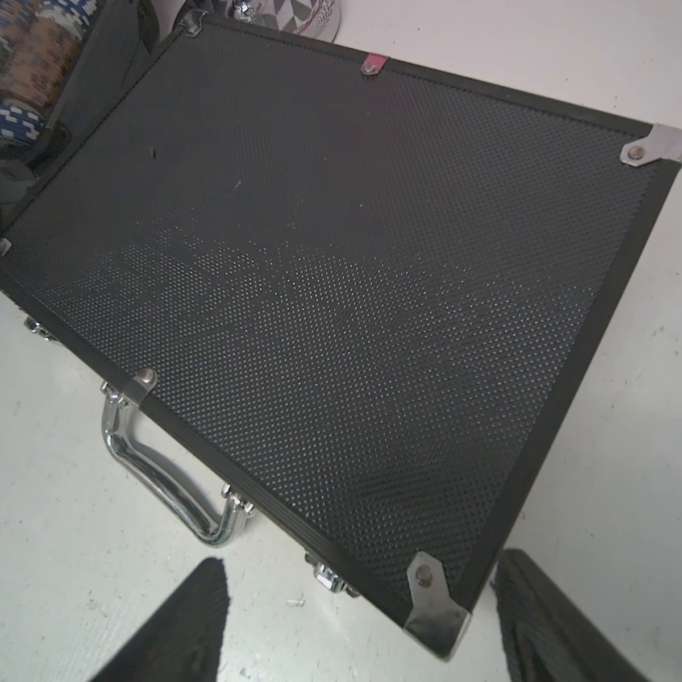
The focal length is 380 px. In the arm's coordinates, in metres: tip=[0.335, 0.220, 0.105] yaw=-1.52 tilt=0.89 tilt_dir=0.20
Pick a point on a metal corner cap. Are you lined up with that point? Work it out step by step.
Metal corner cap: at (667, 143)
Where the gripper would land if it went straight down: (357, 559)
Error right in the image ~ 0.136 m
Error up in the image ~ 0.148 m
Image right, in the arm's axes = (cos(yaw), sin(yaw)) = (cos(-1.52), sin(-1.52)) = (0.051, -0.999)
Image up, in the arm's axes = (-sin(yaw), cos(yaw)) = (0.999, 0.051)
Move = error right * image right + error up * image up = 0.136 * (0.051, -0.999) + 0.148 * (0.999, 0.051) = (0.155, -0.128) m
Goal = tip + move = (0.335, 0.220) + (0.155, -0.128) = (0.490, 0.092) m
Length of the move = sqrt(0.155**2 + (-0.128)**2) = 0.201 m
Lined up (within 0.02 m)? 0.201 >= 0.02, so no
